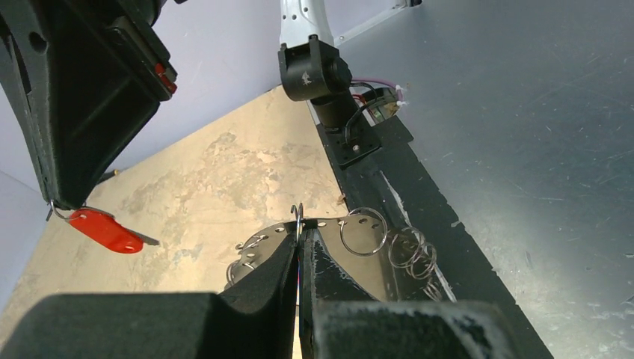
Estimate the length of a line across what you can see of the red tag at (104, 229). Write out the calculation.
Physical span: about 4.7 cm
Opposite edges: (75, 210), (138, 251)
Span in pixels = sqrt((138 - 75)^2 + (251 - 210)^2) = 75 px
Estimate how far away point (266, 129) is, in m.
0.634
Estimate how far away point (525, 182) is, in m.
0.348
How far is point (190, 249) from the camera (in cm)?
50.9
